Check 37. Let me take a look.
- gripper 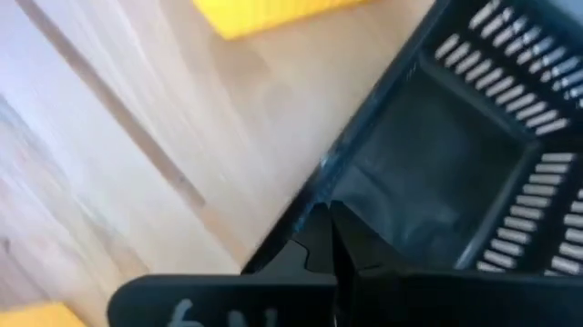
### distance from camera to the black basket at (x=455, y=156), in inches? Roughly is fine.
approximately 7 inches

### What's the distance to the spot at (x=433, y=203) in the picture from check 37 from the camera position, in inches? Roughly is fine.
approximately 7 inches

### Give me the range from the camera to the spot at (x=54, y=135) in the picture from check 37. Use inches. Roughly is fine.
approximately 7 inches

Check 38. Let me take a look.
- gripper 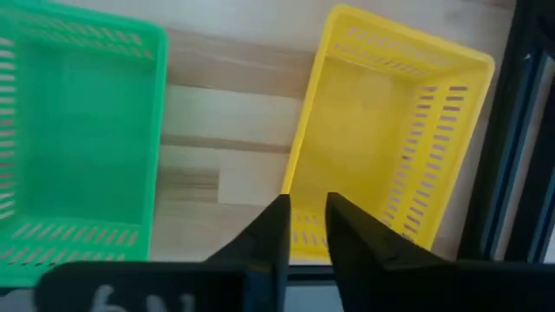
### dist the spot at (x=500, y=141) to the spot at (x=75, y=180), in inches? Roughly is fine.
approximately 14 inches

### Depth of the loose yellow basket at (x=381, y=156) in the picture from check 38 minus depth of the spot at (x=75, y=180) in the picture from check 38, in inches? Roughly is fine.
approximately 2 inches

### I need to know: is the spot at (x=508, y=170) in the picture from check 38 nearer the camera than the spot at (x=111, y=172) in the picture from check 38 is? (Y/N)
N

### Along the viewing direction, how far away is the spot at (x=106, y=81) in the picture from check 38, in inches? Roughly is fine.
approximately 8 inches

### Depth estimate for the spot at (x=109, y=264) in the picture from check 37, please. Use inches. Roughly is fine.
approximately 7 inches

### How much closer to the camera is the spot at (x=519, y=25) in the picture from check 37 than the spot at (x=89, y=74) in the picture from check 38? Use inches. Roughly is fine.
2 inches

